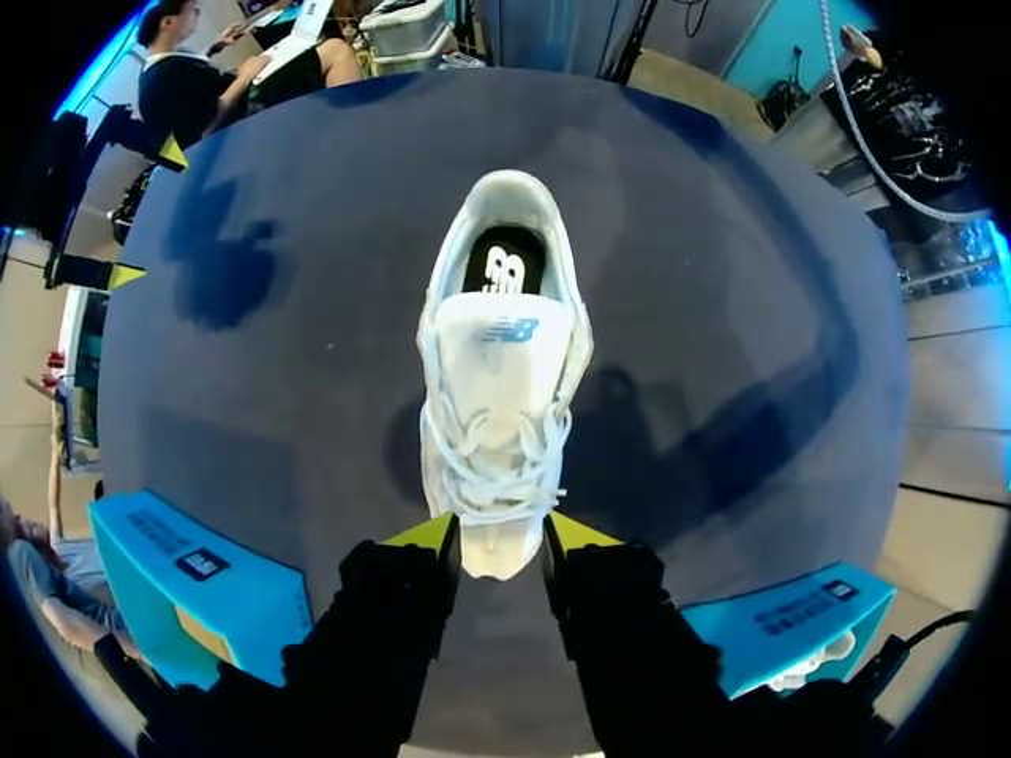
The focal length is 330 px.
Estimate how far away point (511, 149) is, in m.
0.287
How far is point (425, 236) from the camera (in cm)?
28.5
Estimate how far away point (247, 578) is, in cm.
26.1
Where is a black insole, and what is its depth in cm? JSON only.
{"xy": [507, 259], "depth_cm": 22.8}
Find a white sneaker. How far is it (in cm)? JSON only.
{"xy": [503, 330], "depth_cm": 16.6}
